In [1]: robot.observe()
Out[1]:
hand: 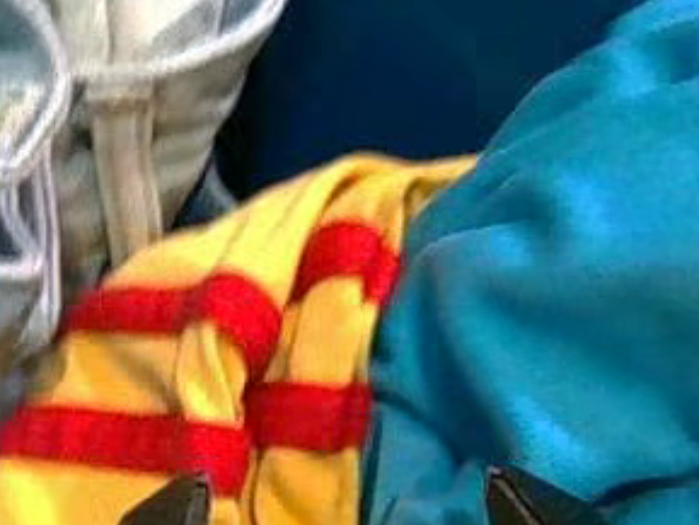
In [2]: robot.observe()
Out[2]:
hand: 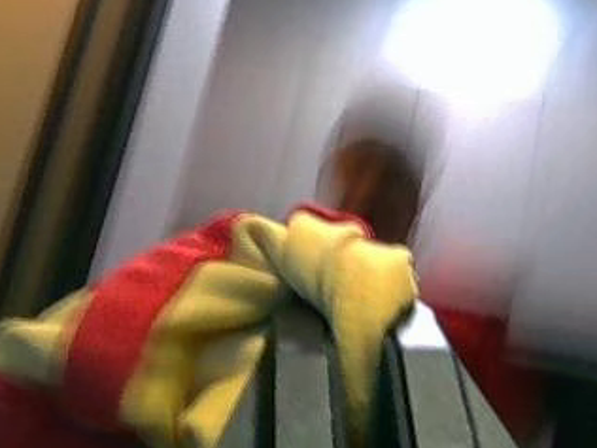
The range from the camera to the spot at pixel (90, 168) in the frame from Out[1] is 22.7 cm.
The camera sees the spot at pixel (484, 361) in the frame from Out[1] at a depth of 15.1 cm.
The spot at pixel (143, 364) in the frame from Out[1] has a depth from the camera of 18.5 cm.
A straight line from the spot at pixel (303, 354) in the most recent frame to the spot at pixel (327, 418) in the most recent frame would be 1.1 cm long.
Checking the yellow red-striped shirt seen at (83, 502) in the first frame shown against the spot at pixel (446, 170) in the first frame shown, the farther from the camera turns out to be the spot at pixel (446, 170) in the first frame shown.
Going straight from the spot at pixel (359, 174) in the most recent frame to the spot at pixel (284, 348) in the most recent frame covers 100.9 cm.
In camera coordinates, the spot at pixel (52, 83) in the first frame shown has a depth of 18.0 cm.
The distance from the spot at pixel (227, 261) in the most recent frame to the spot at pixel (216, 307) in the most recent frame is 0.7 cm.
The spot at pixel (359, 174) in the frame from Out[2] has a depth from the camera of 108.8 cm.
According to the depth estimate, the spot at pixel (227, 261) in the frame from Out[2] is 10.9 cm from the camera.
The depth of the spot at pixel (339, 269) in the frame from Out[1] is 19.2 cm.
